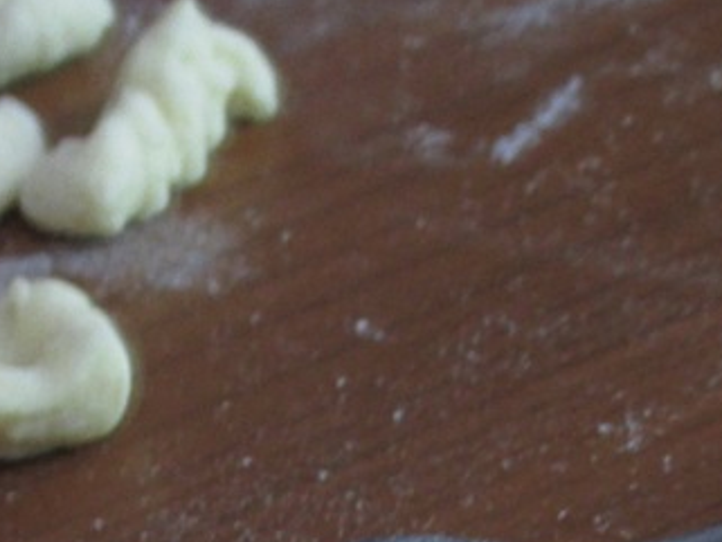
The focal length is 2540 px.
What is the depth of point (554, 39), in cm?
24.5
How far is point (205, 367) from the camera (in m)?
0.219
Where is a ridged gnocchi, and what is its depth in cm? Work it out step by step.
Location: (154, 127)
Opposite edges: (43, 230), (248, 37)
Size in pixels = √((248 − 43)² + (230 − 37)²) = 282 px
Real size ≈ 2.6 cm
Depth = focal length × real size / size in pixels = 2540 × 2.6 / 282 = 23.4 cm
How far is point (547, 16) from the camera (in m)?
0.248
